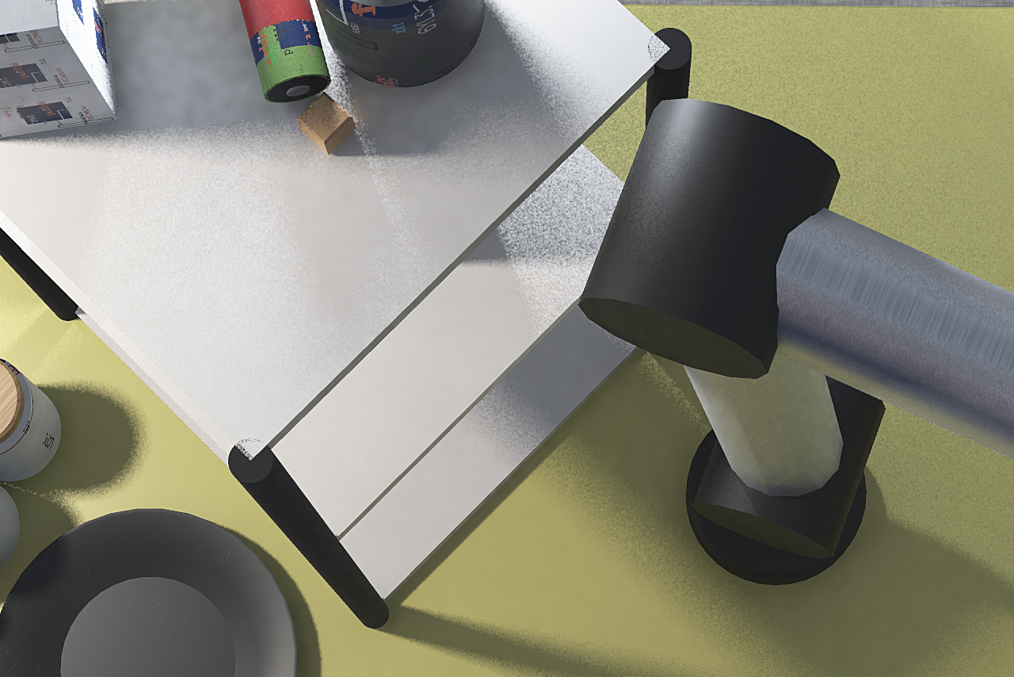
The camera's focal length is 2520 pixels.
Q1. Compute the depth of point column 781, row 36 in camera coordinates. Use m. Reply in plain English.
A1. Point column 781, row 36 sits about 1.86 meters away.

Q2. depth of the battery at column 286, row 48
Use m. Reply in plain English.
A2. The battery at column 286, row 48 sits about 1.19 meters away.

Q3. Now determine: the block at column 325, row 123 or point column 175, row 652, which is farther from the camera? Reply in plain English.
A3. The more distant is point column 175, row 652.

Q4. Check whether point column 590, row 77 lies at a greater depth than point column 26, row 240.
A4. nope

